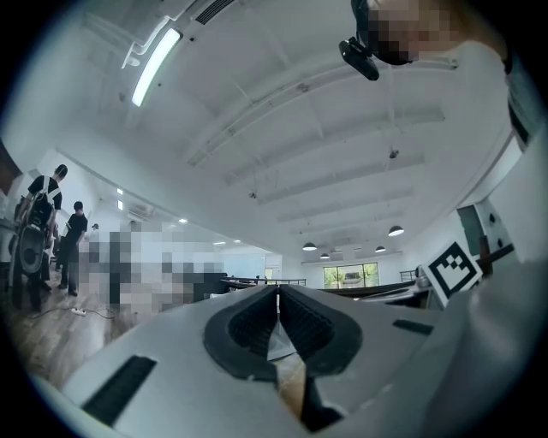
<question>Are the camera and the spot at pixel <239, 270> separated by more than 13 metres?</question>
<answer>No.</answer>
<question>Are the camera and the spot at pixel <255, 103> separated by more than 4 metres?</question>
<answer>No.</answer>
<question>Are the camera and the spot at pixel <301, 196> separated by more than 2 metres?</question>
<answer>Yes.</answer>
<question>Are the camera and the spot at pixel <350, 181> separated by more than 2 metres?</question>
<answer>Yes.</answer>
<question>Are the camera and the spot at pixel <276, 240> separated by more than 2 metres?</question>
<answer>Yes.</answer>
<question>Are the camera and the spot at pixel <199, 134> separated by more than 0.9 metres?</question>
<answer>Yes.</answer>
